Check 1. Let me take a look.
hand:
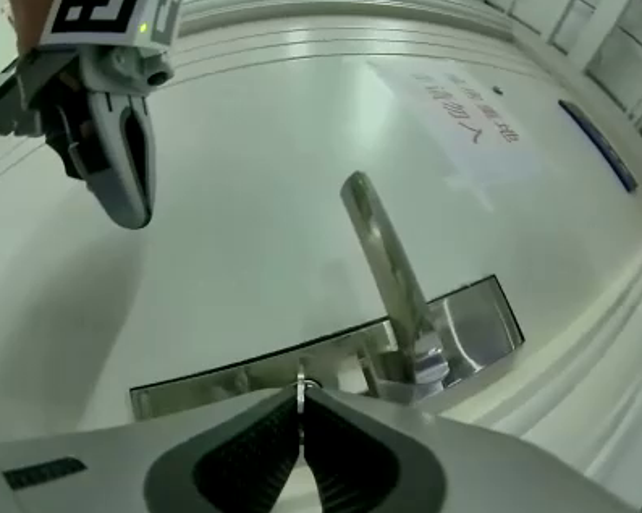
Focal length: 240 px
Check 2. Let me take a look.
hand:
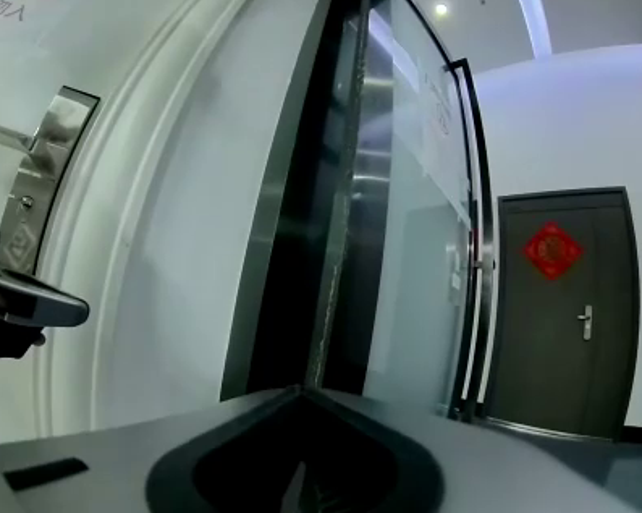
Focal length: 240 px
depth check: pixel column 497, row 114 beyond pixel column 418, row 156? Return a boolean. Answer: true
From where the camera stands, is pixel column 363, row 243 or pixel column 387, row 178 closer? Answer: pixel column 363, row 243
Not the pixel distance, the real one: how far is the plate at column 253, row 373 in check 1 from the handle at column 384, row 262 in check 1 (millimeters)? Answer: 116 mm
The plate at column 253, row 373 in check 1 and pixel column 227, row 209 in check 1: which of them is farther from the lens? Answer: pixel column 227, row 209 in check 1
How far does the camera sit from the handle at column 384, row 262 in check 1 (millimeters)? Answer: 137 mm
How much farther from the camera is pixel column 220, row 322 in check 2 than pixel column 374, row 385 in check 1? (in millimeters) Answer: 225 mm
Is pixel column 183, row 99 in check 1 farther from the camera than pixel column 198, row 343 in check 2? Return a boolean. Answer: false
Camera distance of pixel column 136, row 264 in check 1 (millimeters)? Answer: 188 mm
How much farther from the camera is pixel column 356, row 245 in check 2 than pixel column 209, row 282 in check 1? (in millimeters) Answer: 158 mm
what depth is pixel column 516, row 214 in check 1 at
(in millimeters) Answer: 246 mm
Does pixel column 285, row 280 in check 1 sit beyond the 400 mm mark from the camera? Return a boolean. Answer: false
